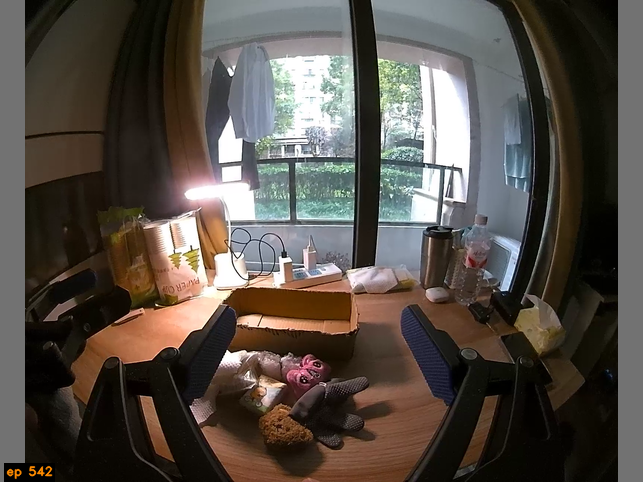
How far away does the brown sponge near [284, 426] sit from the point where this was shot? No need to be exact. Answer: 21 centimeters
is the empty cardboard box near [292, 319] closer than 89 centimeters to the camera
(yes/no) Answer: Yes
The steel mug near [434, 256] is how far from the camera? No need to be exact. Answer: 55 centimeters
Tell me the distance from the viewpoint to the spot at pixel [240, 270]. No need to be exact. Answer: 64 centimeters
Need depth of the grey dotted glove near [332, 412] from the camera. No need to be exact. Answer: 25 centimeters
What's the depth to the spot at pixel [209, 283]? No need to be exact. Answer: 62 centimeters
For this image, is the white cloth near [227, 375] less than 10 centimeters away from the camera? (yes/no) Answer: No
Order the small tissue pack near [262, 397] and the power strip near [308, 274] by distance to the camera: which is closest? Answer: The small tissue pack
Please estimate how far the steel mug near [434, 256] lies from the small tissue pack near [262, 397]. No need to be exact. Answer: 51 centimeters
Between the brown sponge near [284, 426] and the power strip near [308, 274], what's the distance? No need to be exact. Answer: 45 centimeters
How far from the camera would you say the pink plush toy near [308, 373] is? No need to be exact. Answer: 30 centimeters
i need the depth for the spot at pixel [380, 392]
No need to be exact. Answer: 29 centimeters
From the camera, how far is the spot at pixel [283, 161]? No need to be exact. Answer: 75 centimeters
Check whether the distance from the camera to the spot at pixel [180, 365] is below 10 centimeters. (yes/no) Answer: Yes
